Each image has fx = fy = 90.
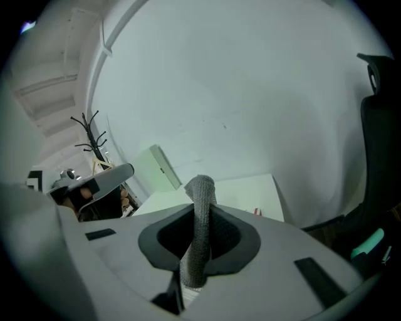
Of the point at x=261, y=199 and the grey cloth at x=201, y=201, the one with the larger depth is the point at x=261, y=199.
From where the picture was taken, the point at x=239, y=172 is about 43.6 centimeters away.
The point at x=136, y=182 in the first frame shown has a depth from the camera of 99.3 centimeters.
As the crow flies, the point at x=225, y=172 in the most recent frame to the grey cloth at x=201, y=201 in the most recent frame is 39.7 centimeters.
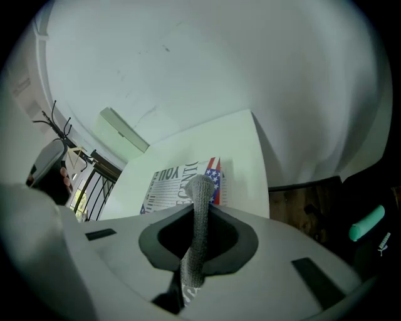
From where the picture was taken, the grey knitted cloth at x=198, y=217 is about 8.7 centimeters away.
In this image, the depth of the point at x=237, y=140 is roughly 19.4 centimeters.
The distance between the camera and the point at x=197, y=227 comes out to 8.2 centimeters.
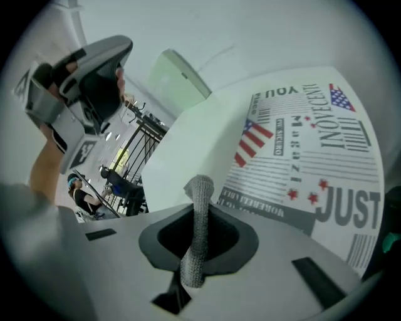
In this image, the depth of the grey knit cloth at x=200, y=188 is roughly 9.8 centimeters.
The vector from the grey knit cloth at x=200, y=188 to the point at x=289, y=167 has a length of 9.2 centimeters.
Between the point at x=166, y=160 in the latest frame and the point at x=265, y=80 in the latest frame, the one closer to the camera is the point at x=265, y=80 in the latest frame.
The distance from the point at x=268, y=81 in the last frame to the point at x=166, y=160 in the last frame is 45.0 centimeters.
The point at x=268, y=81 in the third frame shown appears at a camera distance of 20.2 centimeters.
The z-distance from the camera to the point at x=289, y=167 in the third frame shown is 7.3 centimeters.
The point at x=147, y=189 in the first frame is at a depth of 91.8 centimeters.
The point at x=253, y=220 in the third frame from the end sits 6.4 centimeters from the camera.
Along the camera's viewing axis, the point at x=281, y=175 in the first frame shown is 36.1 centimeters out.
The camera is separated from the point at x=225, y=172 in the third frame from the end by 47.0 centimeters.
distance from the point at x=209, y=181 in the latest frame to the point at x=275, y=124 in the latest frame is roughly 11.4 centimeters
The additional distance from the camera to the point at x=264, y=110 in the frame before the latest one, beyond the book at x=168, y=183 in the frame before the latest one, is 6.9 centimeters.
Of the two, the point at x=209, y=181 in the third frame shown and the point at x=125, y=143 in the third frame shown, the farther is the point at x=125, y=143 in the third frame shown.
